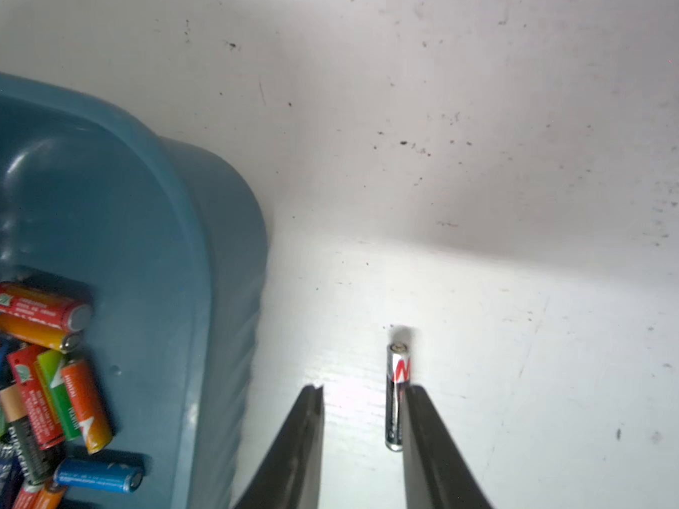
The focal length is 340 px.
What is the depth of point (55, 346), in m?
0.164
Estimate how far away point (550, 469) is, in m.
0.145
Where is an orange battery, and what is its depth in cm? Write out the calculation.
Location: (78, 378)
Edge pixels: (72, 361), (102, 448)
Span in pixels = sqrt((102 - 72)^2 + (448 - 361)^2) = 92 px
Actual span ≈ 4.3 cm
Distance = focal length * actual span / span in pixels = 340 * 4.3 / 92 = 15.9 cm
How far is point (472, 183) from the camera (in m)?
0.138
